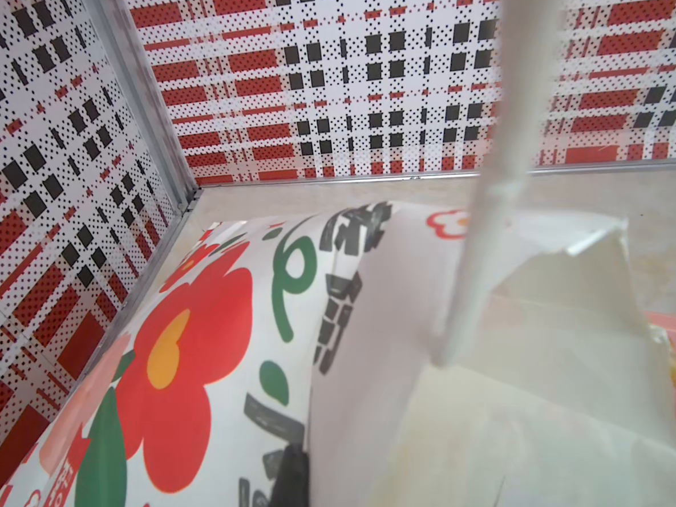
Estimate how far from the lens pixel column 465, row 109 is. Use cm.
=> 56.5 cm
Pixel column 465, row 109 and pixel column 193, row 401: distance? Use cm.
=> 55.5 cm
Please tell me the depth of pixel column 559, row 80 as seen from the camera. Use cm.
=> 53.3 cm
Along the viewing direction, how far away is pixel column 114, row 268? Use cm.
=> 50.1 cm
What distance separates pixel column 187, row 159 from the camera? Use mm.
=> 627 mm
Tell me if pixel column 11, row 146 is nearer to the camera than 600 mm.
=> yes
